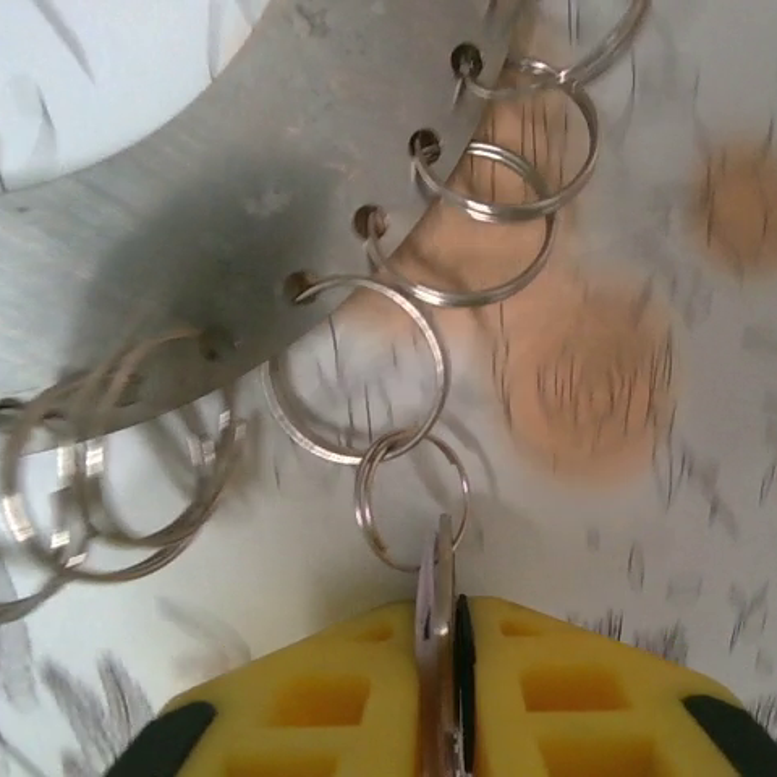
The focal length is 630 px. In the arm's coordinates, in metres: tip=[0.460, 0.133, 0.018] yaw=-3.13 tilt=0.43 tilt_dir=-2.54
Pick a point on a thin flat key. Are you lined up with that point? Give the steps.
Thin flat key: at (439, 624)
Where the gripper would land: (438, 619)
Gap right in the picture ≈ -0.006 m
Gap up in the picture ≈ 0.009 m
Picture right, in the arm's axes = (cos(yaw), sin(yaw)) = (cos(-3.13), sin(-3.13)) = (-1.000, -0.012)
Picture up, in the arm's axes = (-sin(yaw), cos(yaw)) = (0.012, -1.000)
Move = gap right · picture right + gap up · picture up = -0.006 · (-1.000, -0.012) + 0.009 · (0.012, -1.000) = (0.006, -0.009) m
Target = tip + move = (0.460, 0.133) + (0.006, -0.009) = (0.466, 0.124) m
Distance to move = √(0.006² + (-0.009)²) = 0.011 m
Lined up (within 0.02 m)? 0.011 < 0.02, so yes
